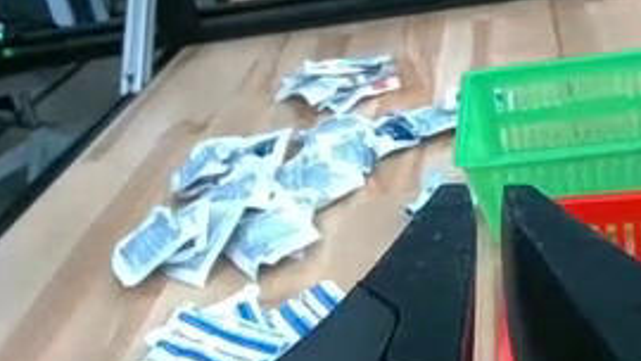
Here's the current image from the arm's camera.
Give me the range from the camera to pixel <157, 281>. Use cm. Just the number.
43.1

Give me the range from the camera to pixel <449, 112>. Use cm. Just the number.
52.5

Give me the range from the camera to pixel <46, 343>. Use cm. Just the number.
40.8

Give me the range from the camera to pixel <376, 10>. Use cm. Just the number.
74.4

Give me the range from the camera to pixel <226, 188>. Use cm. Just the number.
47.9

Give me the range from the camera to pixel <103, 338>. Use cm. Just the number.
39.9

